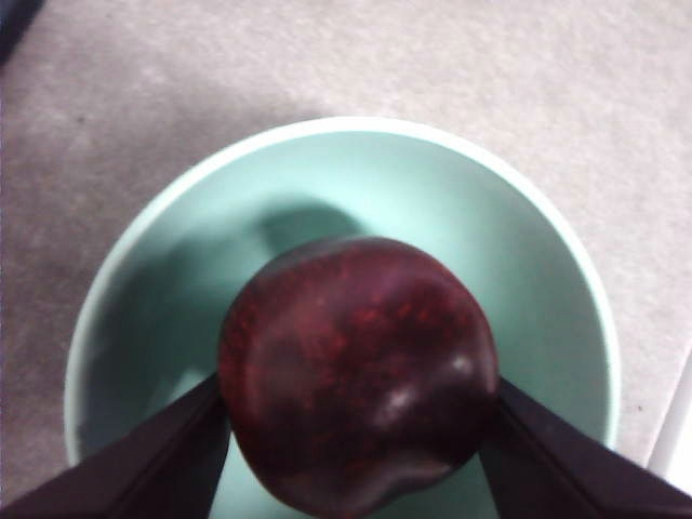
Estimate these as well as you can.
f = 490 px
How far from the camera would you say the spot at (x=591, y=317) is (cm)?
11.9 cm.
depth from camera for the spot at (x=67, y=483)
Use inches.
2.9 in.
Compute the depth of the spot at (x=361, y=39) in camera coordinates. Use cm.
17.1 cm.
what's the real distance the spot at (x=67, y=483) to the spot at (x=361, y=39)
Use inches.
6.0 in.
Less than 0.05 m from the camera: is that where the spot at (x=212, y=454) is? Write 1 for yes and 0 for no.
0
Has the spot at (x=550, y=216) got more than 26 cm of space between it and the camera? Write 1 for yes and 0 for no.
0
